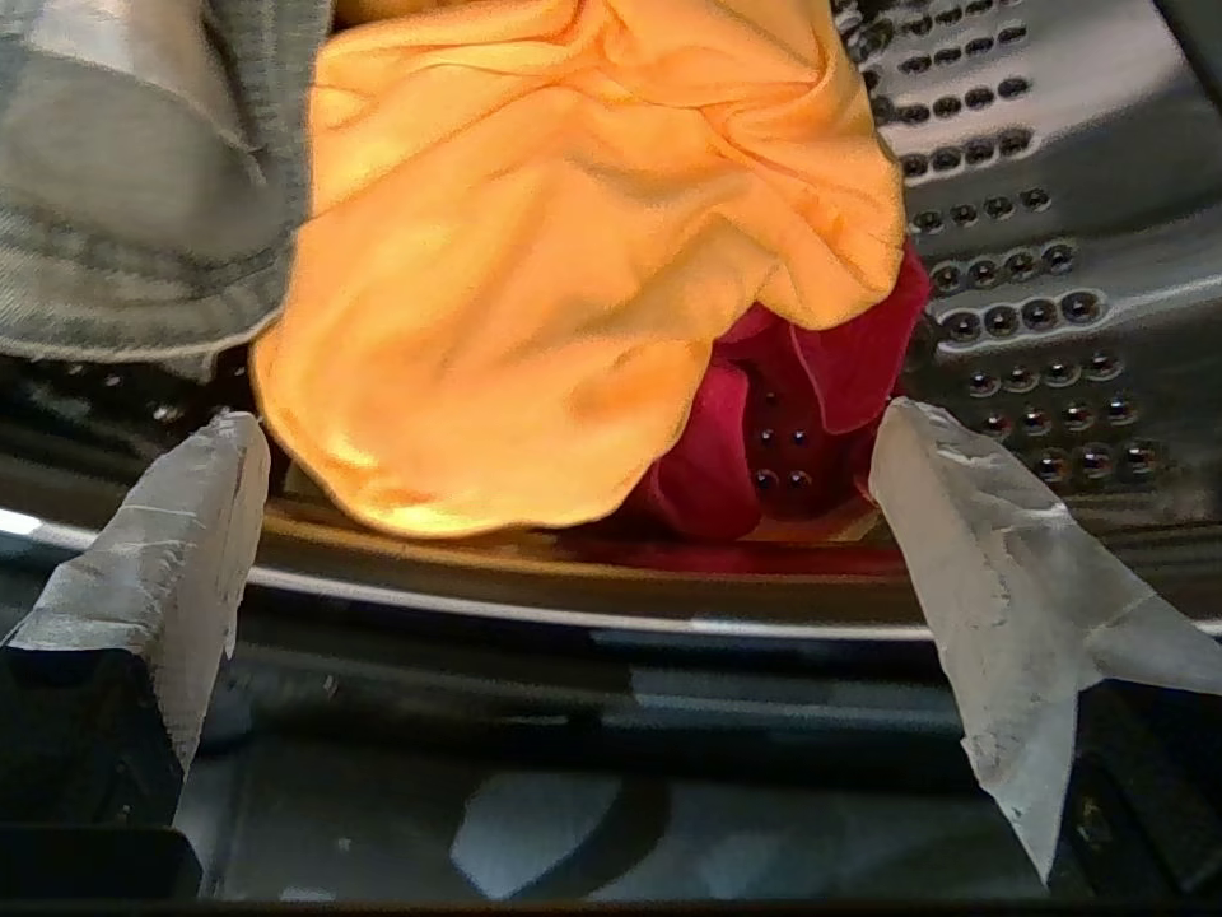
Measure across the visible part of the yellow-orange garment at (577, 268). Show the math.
Actual span ≈ 12.9 cm
Opposite edges: (295, 268), (898, 268)
Span in the image = 898 − 295 = 603 px
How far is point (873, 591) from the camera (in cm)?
16.8
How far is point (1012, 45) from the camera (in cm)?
29.3
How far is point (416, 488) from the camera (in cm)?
17.2
